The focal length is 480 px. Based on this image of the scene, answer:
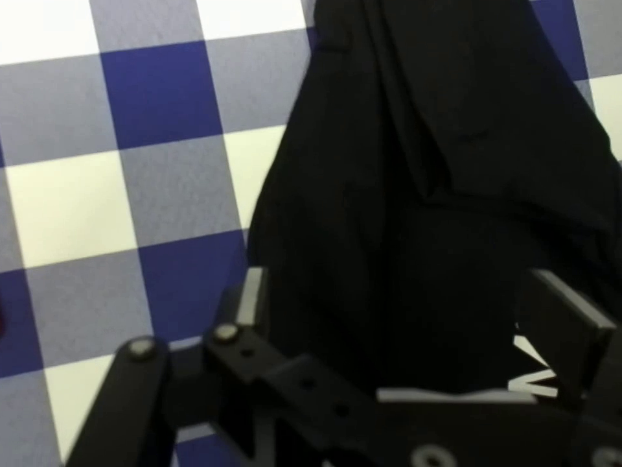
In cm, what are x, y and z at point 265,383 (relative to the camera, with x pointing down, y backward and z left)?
(3.0, -9.4, 0.9)

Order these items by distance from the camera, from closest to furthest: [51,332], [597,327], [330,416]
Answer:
1. [330,416]
2. [597,327]
3. [51,332]

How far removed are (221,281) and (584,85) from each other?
18.9 cm

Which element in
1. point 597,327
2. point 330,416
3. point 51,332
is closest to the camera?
point 330,416

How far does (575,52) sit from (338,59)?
11.7 cm

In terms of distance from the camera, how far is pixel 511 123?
183 mm

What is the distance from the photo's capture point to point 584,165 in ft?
0.61

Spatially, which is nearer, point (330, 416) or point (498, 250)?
point (330, 416)

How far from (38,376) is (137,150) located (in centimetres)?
9.5

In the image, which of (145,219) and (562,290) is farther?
(145,219)

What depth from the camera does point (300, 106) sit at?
19.7cm

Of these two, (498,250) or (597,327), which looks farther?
(498,250)

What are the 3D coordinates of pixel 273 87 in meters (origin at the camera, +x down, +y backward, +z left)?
(-0.061, -0.200, 0.016)

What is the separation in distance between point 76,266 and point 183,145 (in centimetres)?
6.4

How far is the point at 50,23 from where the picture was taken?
0.19m

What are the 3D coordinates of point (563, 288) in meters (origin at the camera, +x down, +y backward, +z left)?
(0.016, -0.144, -0.076)

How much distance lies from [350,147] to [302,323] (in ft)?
0.24

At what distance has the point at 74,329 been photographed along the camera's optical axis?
0.600ft

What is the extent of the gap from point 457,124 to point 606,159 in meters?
0.07

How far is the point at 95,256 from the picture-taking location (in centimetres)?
18.6

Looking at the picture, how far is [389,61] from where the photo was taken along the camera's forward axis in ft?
0.60

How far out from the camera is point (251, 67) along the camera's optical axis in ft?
0.65

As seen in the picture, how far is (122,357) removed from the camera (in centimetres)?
10.5
